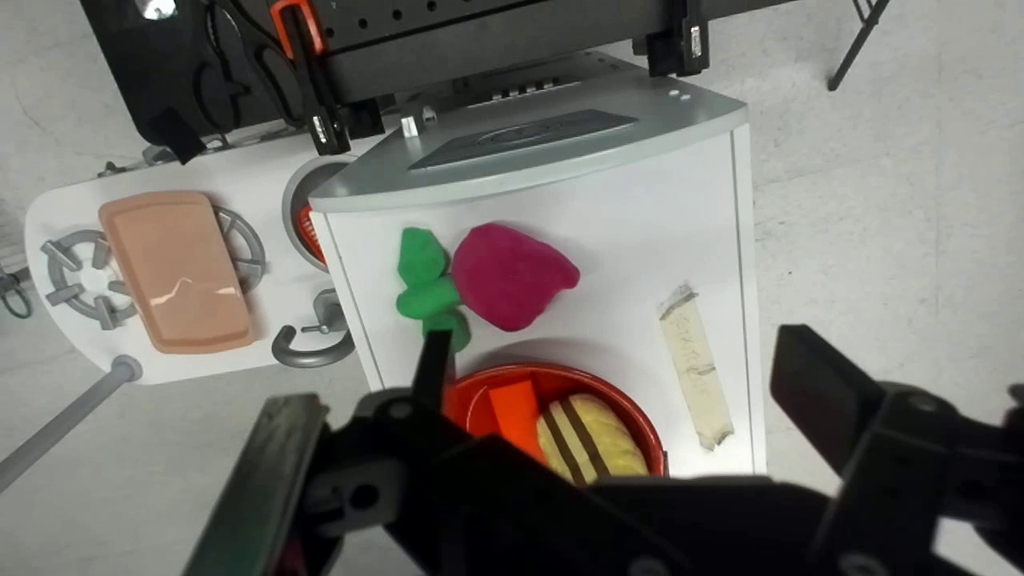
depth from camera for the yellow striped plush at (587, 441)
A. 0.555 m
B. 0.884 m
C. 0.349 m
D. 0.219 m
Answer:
C
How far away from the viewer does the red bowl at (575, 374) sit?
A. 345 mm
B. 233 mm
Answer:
A
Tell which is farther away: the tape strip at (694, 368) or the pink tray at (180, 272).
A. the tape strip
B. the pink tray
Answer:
B
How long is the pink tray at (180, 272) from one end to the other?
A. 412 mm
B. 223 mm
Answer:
B
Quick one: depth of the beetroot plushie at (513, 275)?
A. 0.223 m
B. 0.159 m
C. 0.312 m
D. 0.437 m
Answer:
C
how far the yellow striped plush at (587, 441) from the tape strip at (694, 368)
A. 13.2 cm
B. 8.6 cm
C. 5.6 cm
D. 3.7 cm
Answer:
B
